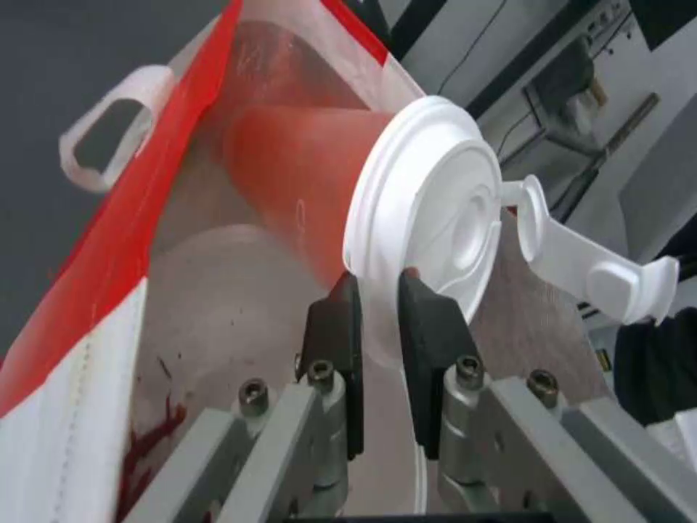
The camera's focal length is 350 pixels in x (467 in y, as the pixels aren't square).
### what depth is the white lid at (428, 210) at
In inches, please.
about 5.5 inches

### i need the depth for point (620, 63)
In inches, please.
about 73.1 inches

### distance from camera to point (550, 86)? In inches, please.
about 56.9 inches

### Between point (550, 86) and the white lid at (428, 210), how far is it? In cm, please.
about 162.2 centimeters

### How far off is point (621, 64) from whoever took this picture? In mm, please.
about 1857 millimeters

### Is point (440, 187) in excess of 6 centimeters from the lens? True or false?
true

